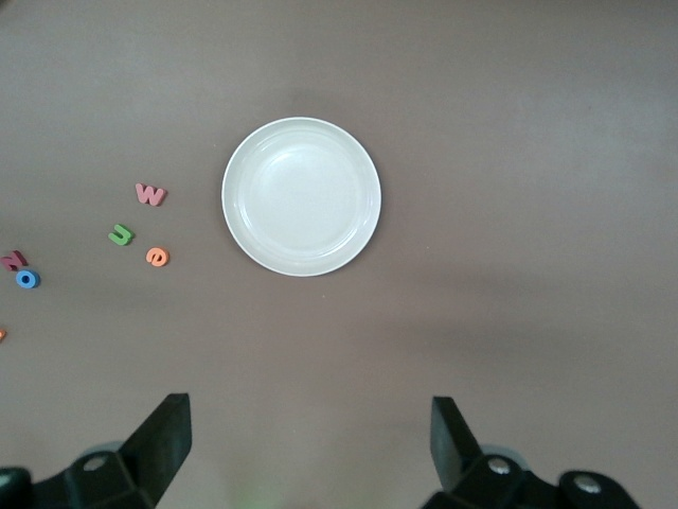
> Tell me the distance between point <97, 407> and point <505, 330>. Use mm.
606
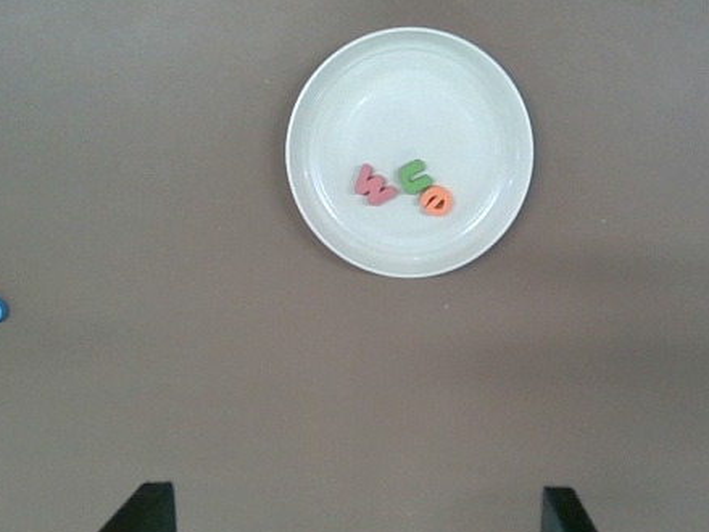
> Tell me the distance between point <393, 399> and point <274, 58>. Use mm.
315
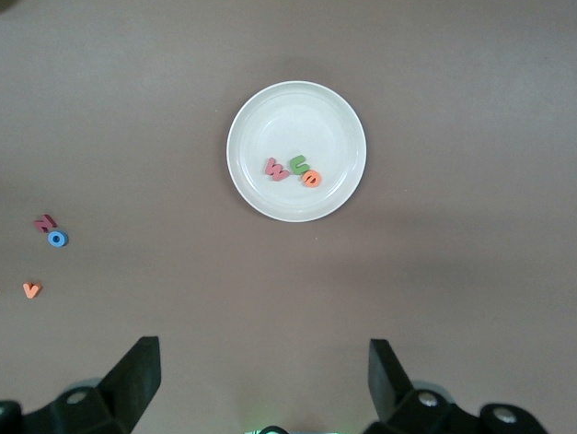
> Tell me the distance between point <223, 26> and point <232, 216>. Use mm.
268
